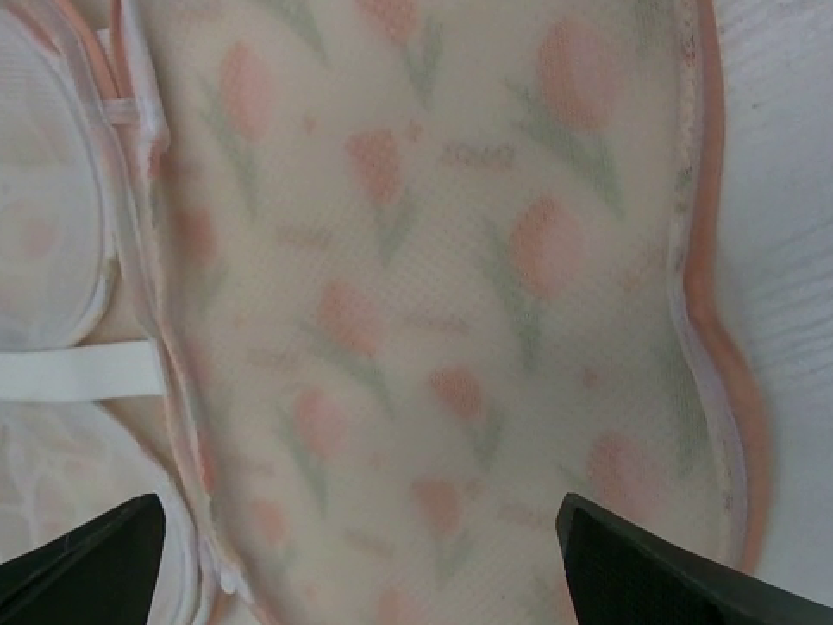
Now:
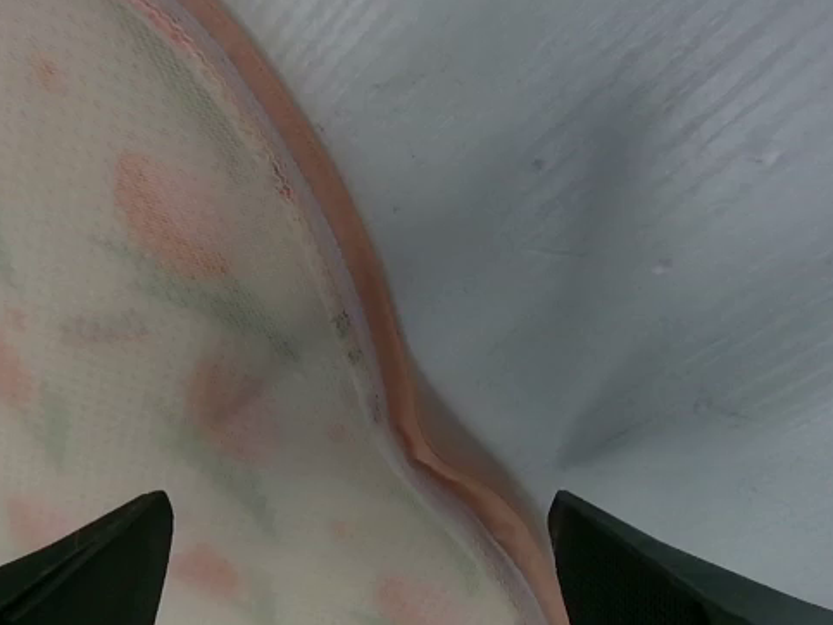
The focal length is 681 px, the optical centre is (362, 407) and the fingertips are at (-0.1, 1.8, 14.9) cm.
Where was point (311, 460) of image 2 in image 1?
[594, 304]
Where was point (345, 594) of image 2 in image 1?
[566, 446]
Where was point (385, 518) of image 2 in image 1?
[635, 375]
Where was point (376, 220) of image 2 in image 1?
[735, 113]
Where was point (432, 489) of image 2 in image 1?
[696, 345]
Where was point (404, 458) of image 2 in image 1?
[685, 310]
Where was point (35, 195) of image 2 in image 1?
[478, 39]
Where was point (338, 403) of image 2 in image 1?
[642, 257]
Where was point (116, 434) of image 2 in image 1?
[444, 245]
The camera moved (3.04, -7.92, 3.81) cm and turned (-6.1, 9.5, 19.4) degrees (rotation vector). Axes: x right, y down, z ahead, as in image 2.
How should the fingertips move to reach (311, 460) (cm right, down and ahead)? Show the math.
Same point in image 1: (594, 304)
Lens distortion: small
Without the rotation = (594, 304) rotated by (6.1, -9.5, -19.4) degrees = (422, 182)
Disparity in y = 182 - 460 = -278 px
Pixels from centre = 182 - 407 = -225 px
Depth = (focal length * move down - pixels from centre * move ahead) / disparity = (681 * (-7.92) - (-225) * 3.81) / (-278) = (-5393.52 - (-857.25)) / (-278) = -4536.27 / (-278) = 16.3 cm
Right of the camera = (x - centre x) * depth / focal length = (311 - 362) * 16.3 / 681 = -1.2 cm
Down from the camera = (y - centre y) * depth / focal length = (460 - 407) * 16.3 / 681 = 1.3 cm
Offset = (right, down, depth) - fingertips = (-1.2, 1.3, 16.3) - (-0.1, 1.8, 14.9) = (-1.1, -0.5, 1.4) cm
Between the fingers? maybe
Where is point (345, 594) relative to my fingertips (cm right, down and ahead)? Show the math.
Same point in image 1: (566, 446)
Lens distortion: small
Without the rotation = (566, 446) rotated by (6.1, -9.5, -19.4) degrees = (440, 325)
Disparity in y = 325 - 594 = -269 px
Pixels from centre = 325 - 407 = -82 px
Depth = (focal length * move down - pixels from centre * move ahead) / disparity = (681 * (-7.92) - (-82) * 3.81) / (-269) = (-5393.52 - (-312.42)) / (-269) = -5081.1 / (-269) = 18.9 cm
Right of the camera = (x - centre x) * depth / focal length = (345 - 362) * 18.9 / 681 = -0.5 cm
Down from the camera = (y - centre y) * depth / focal length = (594 - 407) * 18.9 / 681 = 5.2 cm
Offset = (right, down, depth) - fingertips = (-0.5, 5.2, 18.9) - (-0.1, 1.8, 14.9) = (-0.4, 3.4, 4.0) cm
Between the fingers? no
